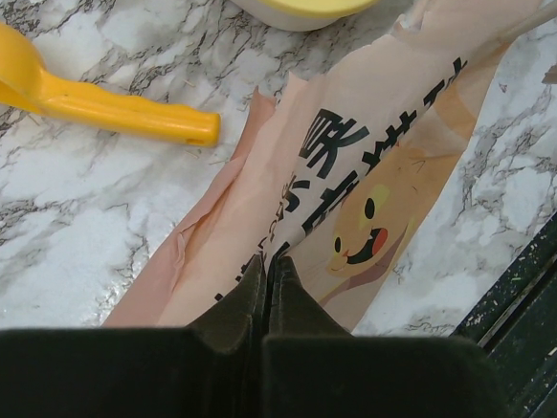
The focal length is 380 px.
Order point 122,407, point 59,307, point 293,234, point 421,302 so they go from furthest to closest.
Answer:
point 421,302, point 59,307, point 293,234, point 122,407

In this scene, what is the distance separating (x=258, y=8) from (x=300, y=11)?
0.053 meters

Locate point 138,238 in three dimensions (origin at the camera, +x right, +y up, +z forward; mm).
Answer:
(-101, -21, 272)

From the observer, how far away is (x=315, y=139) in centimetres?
12.3

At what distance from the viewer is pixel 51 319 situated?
0.263 meters

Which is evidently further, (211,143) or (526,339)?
(526,339)

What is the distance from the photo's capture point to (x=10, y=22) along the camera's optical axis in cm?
27.1

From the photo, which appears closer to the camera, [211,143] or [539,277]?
[211,143]

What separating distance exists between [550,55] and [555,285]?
0.655 ft

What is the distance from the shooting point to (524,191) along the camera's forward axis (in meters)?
0.310

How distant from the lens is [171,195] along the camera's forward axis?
0.908ft

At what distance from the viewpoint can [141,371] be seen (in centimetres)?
3.2

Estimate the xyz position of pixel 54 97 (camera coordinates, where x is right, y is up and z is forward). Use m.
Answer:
(-0.139, 0.070, 0.237)

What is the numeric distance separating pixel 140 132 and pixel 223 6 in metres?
0.120

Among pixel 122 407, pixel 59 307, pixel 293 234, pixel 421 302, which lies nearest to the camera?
pixel 122 407

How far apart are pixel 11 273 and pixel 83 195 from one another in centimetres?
7.2

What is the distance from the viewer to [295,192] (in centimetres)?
12.0

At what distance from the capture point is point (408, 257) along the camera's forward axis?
0.294 m

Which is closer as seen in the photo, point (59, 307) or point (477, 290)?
point (59, 307)

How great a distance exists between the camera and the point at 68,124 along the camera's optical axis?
272 mm

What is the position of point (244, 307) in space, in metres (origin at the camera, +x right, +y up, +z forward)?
(-0.008, -0.024, 0.092)

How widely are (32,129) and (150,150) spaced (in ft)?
0.270

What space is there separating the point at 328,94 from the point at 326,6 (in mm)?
116
